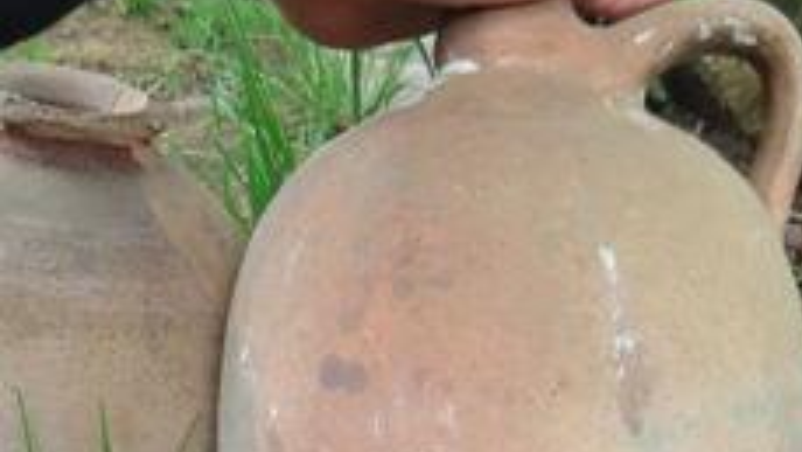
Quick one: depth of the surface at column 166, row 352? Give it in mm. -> About 1182 mm
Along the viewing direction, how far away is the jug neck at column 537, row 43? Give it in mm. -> About 1044 mm
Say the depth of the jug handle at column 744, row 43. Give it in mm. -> About 1067 mm
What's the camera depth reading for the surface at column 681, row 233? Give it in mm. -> About 1002 mm
